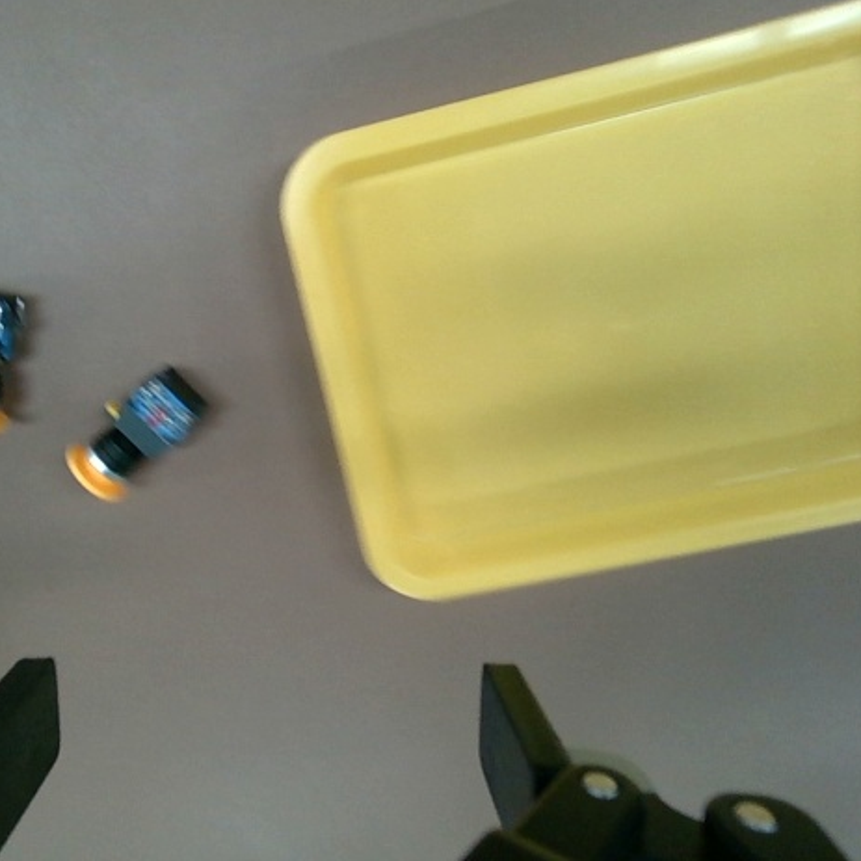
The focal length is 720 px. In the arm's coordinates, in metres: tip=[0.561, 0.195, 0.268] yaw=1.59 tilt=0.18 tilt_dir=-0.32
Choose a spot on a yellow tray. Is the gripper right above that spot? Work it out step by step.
Yellow tray: at (607, 294)
Going straight down, the gripper lands at: (328, 391)
Offset right in the picture ~ 0.152 m
Offset up in the picture ~ 0.055 m
Picture right, in the arm's axes = (cos(yaw), sin(yaw)) = (cos(1.59), sin(1.59)) = (-0.019, 1.000)
Picture up, in the arm's axes = (-sin(yaw), cos(yaw)) = (-1.000, -0.019)
Move = offset right * picture right + offset up * picture up = 0.152 * (-0.019, 1.000) + 0.055 * (-1.000, -0.019) = (-0.058, 0.151) m
New position = tip + move = (0.561, 0.195) + (-0.058, 0.151) = (0.503, 0.346) m
Length of the move = sqrt((-0.058)**2 + 0.151**2) = 0.162 m
Lined up (within 0.02 m)? 0.162 >= 0.02, so no
